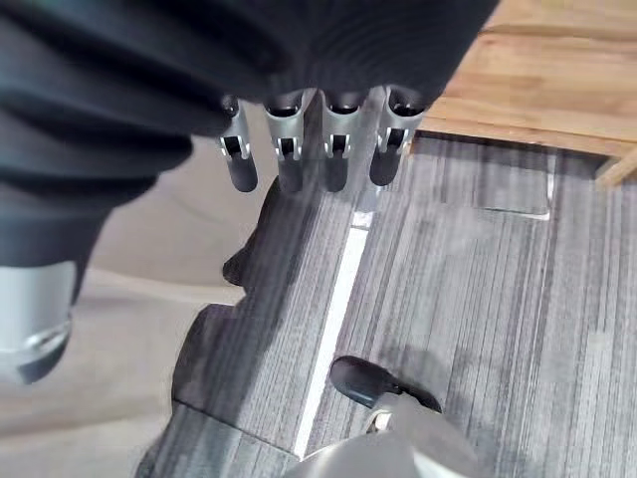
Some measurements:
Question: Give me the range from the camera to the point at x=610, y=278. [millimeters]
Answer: 595

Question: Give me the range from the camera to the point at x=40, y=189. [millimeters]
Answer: 62

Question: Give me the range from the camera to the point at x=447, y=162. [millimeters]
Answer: 733

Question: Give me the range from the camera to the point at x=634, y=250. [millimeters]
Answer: 598

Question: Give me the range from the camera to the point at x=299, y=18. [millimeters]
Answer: 67

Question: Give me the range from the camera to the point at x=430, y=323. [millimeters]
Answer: 638

